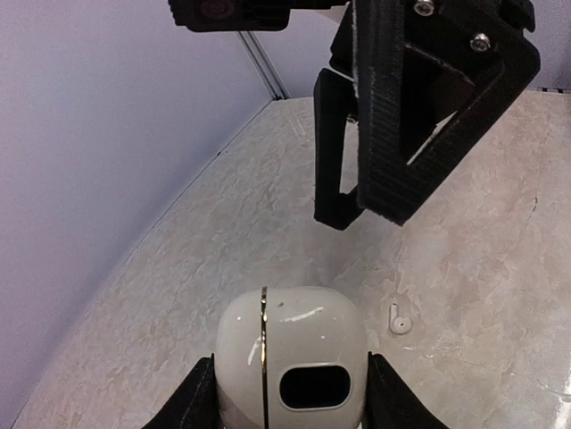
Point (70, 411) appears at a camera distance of 35 cm.
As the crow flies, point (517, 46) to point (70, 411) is 62 cm.
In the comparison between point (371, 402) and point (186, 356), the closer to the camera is point (371, 402).
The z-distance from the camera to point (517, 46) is 7 cm.
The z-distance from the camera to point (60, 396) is 38 cm.
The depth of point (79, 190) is 51 cm.
